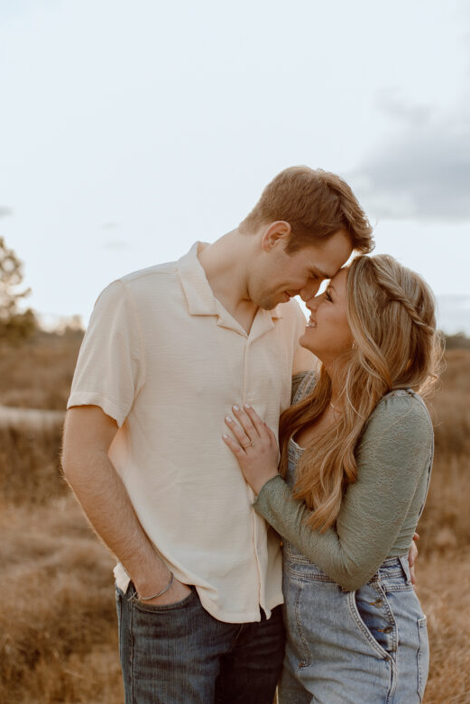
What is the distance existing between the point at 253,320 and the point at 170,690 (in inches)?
43.1

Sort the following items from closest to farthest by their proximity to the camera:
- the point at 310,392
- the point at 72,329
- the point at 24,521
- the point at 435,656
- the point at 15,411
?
1. the point at 310,392
2. the point at 435,656
3. the point at 24,521
4. the point at 15,411
5. the point at 72,329

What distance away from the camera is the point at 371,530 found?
6.09 feet

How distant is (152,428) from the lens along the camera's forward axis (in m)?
2.02

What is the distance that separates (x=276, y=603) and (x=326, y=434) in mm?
533

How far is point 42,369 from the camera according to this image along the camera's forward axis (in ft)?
69.6

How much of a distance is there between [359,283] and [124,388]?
739mm

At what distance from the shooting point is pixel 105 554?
5730 millimetres

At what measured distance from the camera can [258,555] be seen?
2049 millimetres

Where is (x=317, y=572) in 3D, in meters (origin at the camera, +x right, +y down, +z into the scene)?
(0.24, 0.64, 2.03)

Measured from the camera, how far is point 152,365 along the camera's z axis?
1997 mm

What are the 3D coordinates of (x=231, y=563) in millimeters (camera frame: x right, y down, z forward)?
(-10, 604, 2014)

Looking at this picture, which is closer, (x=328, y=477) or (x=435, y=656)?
(x=328, y=477)

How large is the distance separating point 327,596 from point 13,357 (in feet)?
80.5

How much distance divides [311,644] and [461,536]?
4.74 m

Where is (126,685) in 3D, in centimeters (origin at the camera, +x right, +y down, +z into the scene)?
(-31, 95, 201)

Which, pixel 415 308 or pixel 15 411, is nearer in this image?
pixel 415 308

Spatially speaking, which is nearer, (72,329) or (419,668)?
(419,668)

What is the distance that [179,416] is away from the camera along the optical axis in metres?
2.02

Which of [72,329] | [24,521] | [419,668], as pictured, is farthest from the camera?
[72,329]

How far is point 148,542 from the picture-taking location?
6.51ft

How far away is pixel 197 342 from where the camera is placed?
2034mm

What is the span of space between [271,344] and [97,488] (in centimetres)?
70
